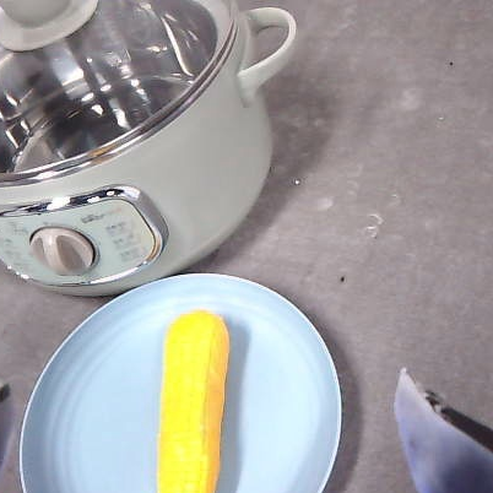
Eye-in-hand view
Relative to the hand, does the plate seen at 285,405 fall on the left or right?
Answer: To bring the tool in line with the plate seen at 285,405, nudge it right.
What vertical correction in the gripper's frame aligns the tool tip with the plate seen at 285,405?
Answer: The up/down offset of the plate seen at 285,405 from the tool axis, in the end effector's frame, is 0.114 m down.
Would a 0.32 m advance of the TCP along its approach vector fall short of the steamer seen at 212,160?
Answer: No.
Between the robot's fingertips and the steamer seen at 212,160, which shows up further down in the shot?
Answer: The robot's fingertips are further down in the shot.
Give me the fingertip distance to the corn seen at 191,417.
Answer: Distance from the claw tips to the corn seen at 191,417 is estimated at 0.186 m.
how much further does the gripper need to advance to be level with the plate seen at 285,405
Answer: For the fingertips to be even with the plate seen at 285,405, the arm must advance 0.174 m.
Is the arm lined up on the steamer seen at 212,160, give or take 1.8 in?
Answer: Yes.
